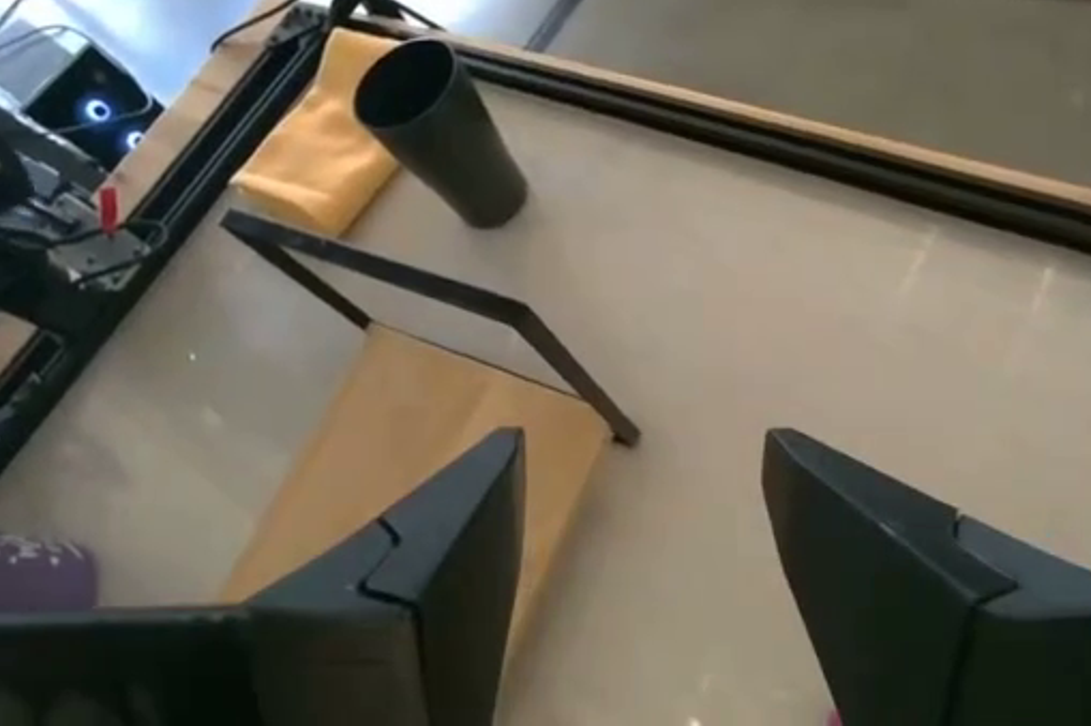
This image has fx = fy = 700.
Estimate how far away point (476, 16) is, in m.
2.144
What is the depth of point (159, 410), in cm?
58.4
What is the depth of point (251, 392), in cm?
55.9
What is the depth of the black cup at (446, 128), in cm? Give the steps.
Actual span ≈ 13.9 cm
Edge pixels: (382, 59), (519, 207)
Apparent span = √((519 - 382)² + (207 - 59)²) = 202 px
Distance from the camera = focal length · actual span / apparent span = 700 · 13.9 / 202 = 48.2 cm
